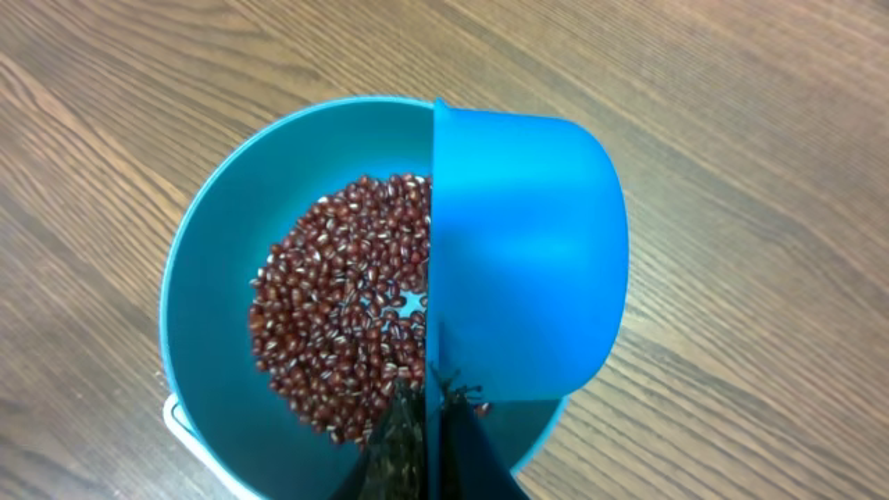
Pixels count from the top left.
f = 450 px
the small blue scoop at (529,263) longest dimension (mm) = 70
the bowl at (353,136) camera distance (mm) = 209
